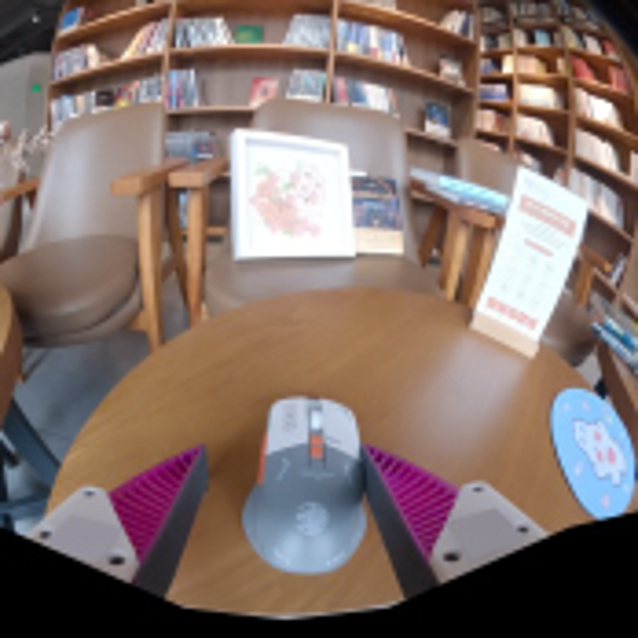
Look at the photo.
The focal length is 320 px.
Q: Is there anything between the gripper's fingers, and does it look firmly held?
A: A grey mouse is between them, but it's unclear if it's gripped
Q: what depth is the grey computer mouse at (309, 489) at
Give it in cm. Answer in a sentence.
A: The camera sees the grey computer mouse at (309, 489) at a depth of 11.9 centimetres.
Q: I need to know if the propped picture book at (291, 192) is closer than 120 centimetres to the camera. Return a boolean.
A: True
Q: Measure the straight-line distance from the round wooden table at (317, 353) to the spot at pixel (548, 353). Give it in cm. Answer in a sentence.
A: The vector from the round wooden table at (317, 353) to the spot at pixel (548, 353) has a length of 34.0 centimetres.
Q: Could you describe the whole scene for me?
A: A gripper with magenta ribbed fingers is positioned around a grey computer mouse on a round wooden table, with a blue round coaster-like disc and a standing white card with red print nearby. Behind the table are brown padded chairs with wooden arms, one of them holding a white-framed floral picture and a book. Tall wooden shelves full of books fill the background, so it looks like a library or bookshop café.
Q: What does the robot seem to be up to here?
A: Apparently picking up or placing a computer mouse
